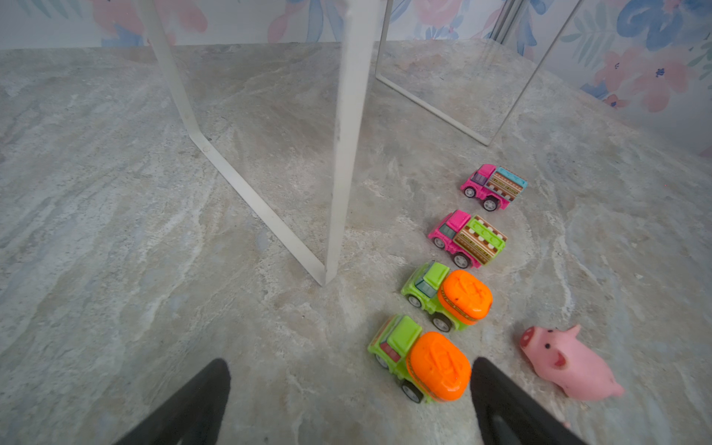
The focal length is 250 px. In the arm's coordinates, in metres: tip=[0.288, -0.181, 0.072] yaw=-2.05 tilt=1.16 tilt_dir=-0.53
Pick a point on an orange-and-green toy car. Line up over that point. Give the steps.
Orange-and-green toy car: pixel (419, 362)
Where the gripper would land: (334, 398)
Offset right in the picture ≈ 0.041 m
Offset up in the picture ≈ 0.011 m
Picture right, in the arm's axes = (cos(yaw), sin(yaw)) = (cos(-2.05), sin(-2.05)) = (-0.461, -0.887)
Picture up, in the arm's axes = (-sin(yaw), cos(yaw)) = (0.887, -0.461)
Move = offset right × picture right + offset up × picture up = 0.041 × (-0.461, -0.887) + 0.011 × (0.887, -0.461) = (-0.009, -0.041) m
New position = tip + move = (0.288, -0.181) + (-0.009, -0.041) = (0.279, -0.222) m
Distance to move = √((-0.009)² + (-0.041)²) = 0.042 m
Lined up before moving (within 0.02 m)? 0.042 ≥ 0.02, so no
